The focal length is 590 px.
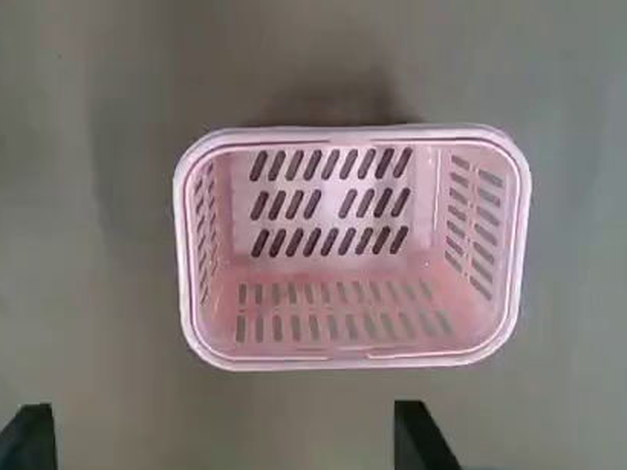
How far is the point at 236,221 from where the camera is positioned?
1.999 ft

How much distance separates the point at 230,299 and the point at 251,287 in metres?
0.036

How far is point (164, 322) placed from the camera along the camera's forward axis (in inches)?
25.23

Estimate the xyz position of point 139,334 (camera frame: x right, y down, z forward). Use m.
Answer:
(-0.191, 0.109, 0.643)

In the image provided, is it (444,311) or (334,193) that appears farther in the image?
(334,193)

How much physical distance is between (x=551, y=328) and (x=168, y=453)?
0.455 m

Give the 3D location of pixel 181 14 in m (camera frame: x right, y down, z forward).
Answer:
(-0.125, -0.209, 0.541)

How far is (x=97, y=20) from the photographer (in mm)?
536

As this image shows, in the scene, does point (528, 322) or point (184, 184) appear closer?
point (184, 184)

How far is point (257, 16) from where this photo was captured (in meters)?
0.547

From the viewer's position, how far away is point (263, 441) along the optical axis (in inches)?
27.44

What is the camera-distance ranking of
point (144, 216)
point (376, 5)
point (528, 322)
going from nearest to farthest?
point (376, 5) → point (144, 216) → point (528, 322)

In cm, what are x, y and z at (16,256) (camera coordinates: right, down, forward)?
(-31.6, 2.3, 60.6)

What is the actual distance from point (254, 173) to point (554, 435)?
0.462 m

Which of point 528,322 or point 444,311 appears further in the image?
point 528,322

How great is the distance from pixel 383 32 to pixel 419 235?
0.209 meters

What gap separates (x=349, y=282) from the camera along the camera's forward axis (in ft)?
2.030

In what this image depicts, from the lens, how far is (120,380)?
66.0 cm

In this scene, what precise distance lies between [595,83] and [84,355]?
0.603 m

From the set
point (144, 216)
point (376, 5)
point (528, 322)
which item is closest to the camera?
point (376, 5)

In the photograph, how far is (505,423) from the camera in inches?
27.98

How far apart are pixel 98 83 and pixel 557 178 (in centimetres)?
47.0

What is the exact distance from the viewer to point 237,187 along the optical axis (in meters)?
0.598
